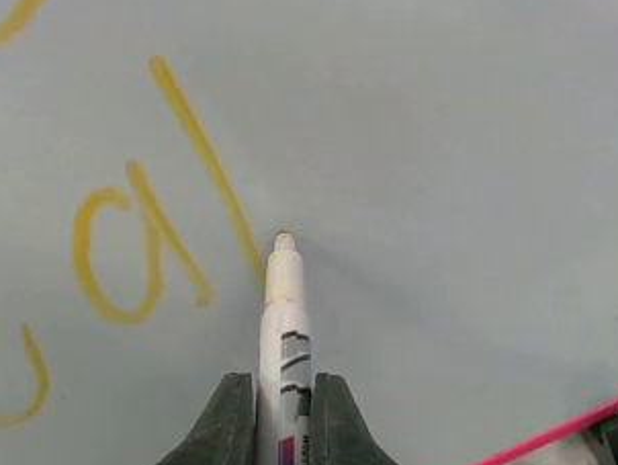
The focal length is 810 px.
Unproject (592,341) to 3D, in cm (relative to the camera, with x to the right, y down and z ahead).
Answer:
(8.3, 3.2, 23.3)

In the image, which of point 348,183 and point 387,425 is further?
point 387,425

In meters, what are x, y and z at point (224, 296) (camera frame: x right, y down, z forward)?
(-0.021, 0.016, 0.195)

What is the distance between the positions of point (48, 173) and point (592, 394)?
175 millimetres

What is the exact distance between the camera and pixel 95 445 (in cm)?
21.4

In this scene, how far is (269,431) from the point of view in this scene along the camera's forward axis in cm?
11.5

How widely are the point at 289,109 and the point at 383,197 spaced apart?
33mm

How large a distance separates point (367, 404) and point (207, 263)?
0.069m

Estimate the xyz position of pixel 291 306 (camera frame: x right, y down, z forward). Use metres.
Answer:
(-0.003, 0.015, 0.158)

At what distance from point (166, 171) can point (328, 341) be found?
0.066 m

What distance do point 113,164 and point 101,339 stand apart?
0.156 feet

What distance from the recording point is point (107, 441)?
0.700ft

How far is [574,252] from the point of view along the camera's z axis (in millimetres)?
212

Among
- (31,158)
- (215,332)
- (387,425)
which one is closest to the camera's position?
(31,158)

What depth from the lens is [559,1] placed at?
0.172m

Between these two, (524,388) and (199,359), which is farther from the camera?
(524,388)

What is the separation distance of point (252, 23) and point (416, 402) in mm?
122

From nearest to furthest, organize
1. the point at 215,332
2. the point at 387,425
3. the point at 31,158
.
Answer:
the point at 31,158
the point at 215,332
the point at 387,425

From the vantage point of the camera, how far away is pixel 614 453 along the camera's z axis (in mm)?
239

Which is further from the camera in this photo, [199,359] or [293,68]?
[199,359]

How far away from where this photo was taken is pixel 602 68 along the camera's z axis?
0.602 ft

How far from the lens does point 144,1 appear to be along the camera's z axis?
154mm

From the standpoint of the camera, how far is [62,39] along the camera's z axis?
0.506 feet
